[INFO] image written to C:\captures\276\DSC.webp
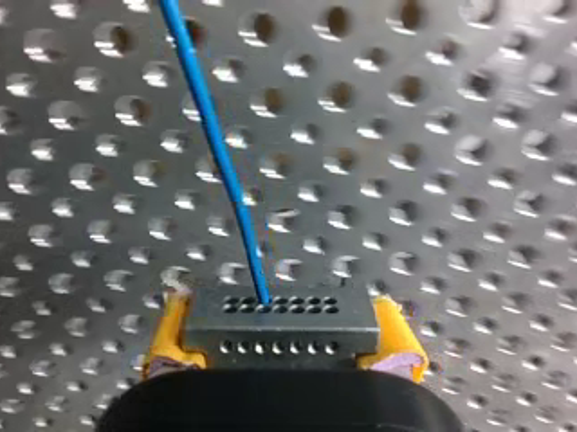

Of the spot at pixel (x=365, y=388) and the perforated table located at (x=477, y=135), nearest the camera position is the spot at pixel (x=365, y=388).
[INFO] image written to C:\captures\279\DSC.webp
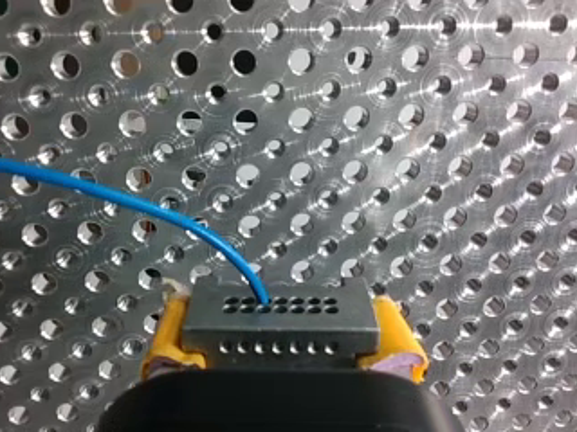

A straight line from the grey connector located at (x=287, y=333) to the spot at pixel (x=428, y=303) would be 12.7 centimetres long.
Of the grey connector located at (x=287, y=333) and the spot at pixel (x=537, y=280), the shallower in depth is the grey connector located at (x=287, y=333).
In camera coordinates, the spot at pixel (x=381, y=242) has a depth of 21.7 centimetres.
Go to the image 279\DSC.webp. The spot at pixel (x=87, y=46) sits 18.2 centimetres from the camera.
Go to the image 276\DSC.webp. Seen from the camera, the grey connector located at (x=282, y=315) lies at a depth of 11.6 centimetres.
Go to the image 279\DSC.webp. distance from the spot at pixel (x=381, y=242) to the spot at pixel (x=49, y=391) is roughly 15.0 centimetres
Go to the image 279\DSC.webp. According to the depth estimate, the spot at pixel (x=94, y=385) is 22.4 centimetres from the camera.
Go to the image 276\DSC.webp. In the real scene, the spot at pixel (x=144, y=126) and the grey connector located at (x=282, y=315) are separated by 7.9 centimetres, point to point.
